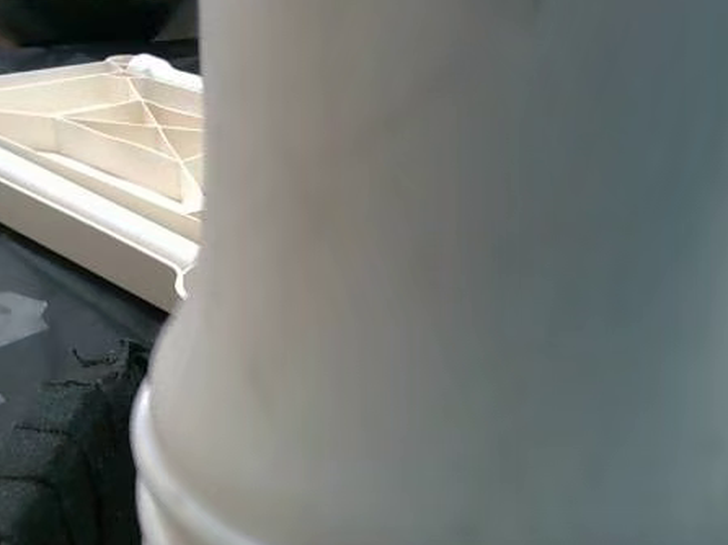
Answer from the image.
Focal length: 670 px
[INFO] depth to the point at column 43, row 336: 14 in
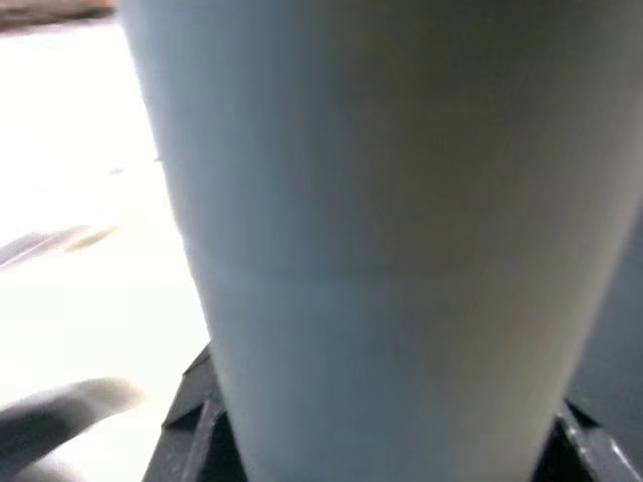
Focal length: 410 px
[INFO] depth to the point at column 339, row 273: 2 in
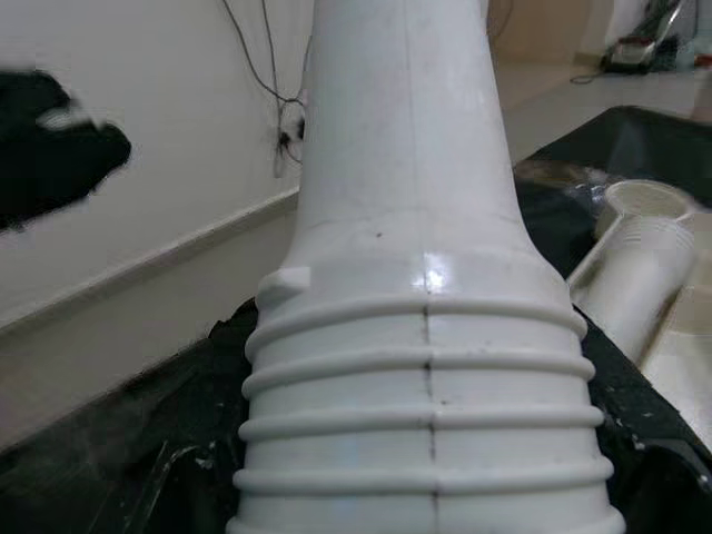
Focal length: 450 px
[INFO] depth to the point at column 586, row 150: 18 in
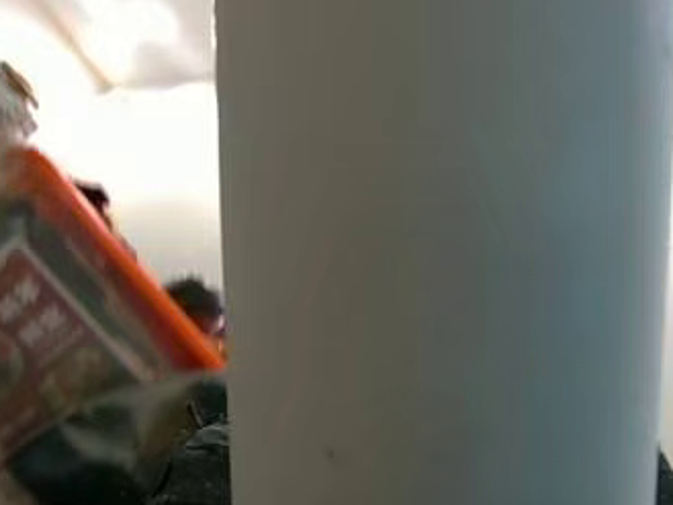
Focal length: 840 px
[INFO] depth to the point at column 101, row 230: 40 in
